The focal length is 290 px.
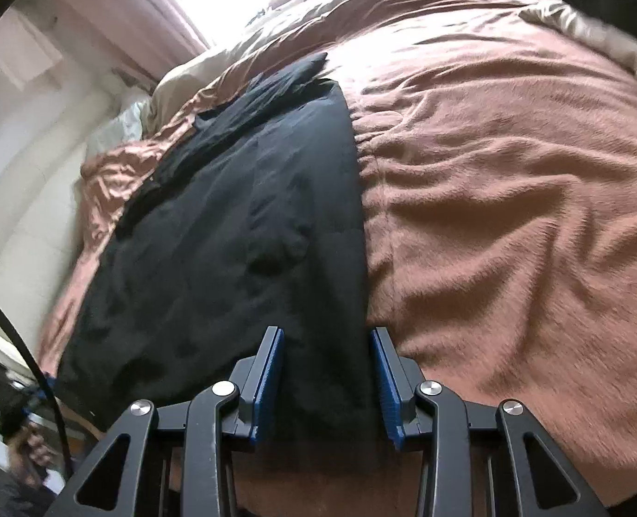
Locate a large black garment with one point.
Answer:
[236, 227]

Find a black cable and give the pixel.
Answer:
[21,347]

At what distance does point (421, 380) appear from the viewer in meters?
0.080

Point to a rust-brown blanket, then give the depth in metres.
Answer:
(538,227), 0.097 metres

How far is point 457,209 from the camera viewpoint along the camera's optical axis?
126mm

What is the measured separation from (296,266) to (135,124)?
62.98 inches

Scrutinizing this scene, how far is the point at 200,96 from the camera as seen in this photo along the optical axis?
0.870 meters

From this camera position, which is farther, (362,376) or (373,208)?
(373,208)

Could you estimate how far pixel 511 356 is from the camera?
8.4 centimetres

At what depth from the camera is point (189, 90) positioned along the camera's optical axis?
101.7 centimetres

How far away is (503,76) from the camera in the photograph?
162 mm

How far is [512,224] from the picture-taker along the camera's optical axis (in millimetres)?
109

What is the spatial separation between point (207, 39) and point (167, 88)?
2.145ft

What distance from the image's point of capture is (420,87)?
0.697 feet

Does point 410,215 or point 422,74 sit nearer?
point 410,215

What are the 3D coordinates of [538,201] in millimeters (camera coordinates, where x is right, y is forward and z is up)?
(98, 103, 26)

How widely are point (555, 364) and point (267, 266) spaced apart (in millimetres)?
148

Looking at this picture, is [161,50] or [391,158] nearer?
[391,158]

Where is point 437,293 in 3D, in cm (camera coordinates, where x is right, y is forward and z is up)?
(4.8, 11.2, -1.4)

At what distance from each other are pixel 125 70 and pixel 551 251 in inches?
88.48
